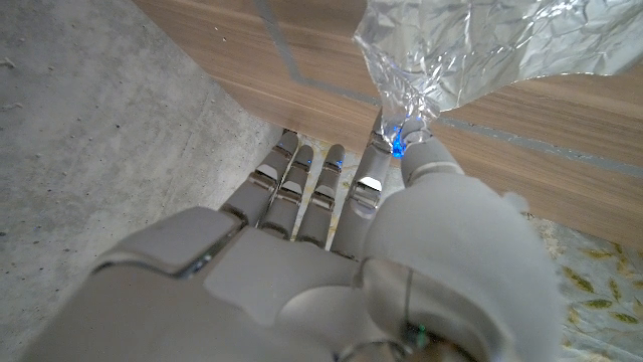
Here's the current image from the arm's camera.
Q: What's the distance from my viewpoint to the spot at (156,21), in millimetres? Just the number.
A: 318
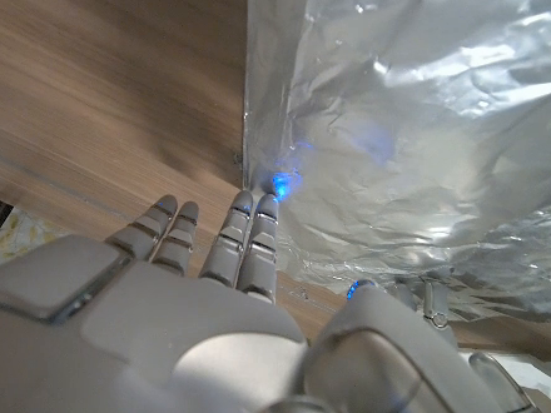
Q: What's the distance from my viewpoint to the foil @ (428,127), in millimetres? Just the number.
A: 130
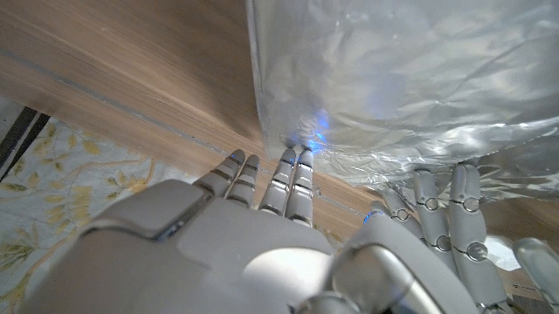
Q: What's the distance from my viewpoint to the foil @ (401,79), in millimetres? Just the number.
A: 98
